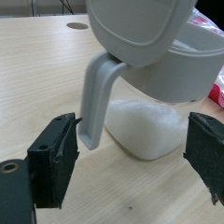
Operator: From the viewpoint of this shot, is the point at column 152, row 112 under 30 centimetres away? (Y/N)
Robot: Y
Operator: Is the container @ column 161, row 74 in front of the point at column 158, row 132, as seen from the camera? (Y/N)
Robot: Y
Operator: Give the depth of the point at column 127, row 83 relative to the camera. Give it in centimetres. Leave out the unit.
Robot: 15.4
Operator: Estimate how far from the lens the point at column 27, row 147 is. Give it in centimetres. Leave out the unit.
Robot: 17.9
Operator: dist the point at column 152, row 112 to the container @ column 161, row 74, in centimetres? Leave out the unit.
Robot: 3.4
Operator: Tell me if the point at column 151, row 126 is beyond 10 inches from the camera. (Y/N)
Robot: N
